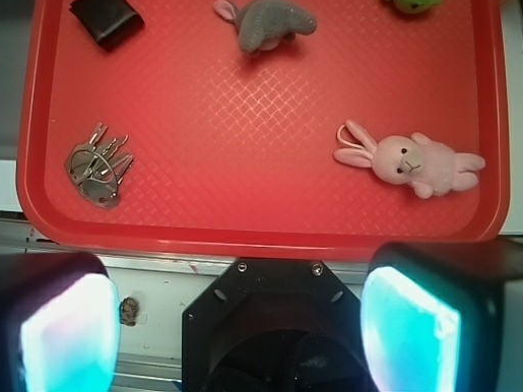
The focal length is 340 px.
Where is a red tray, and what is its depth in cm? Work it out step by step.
Pixel: (256, 210)
Edges: (28, 74), (505, 91)
Apparent size = √((505 - 28)² + (91 - 74)²) = 477 px
Real size ≈ 42.3 cm
Depth = focal length · real size / apparent size = 340 · 42.3 / 477 = 30.2 cm
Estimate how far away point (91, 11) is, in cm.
28.0
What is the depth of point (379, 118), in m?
0.29
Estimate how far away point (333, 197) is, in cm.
28.4
